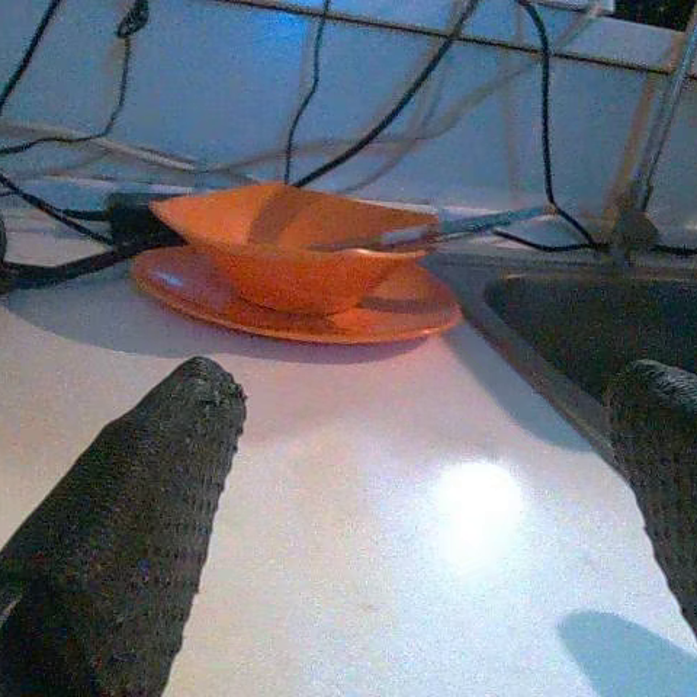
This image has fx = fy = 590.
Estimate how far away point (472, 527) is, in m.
0.245
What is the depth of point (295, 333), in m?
0.371
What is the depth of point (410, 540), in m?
0.233
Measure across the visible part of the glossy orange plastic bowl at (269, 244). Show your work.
Actual size: about 14.2 cm
Edge pixels: (164, 223), (393, 270)
Size in the image = sqrt((393 - 164)^2 + (270 - 223)^2) = 234 px
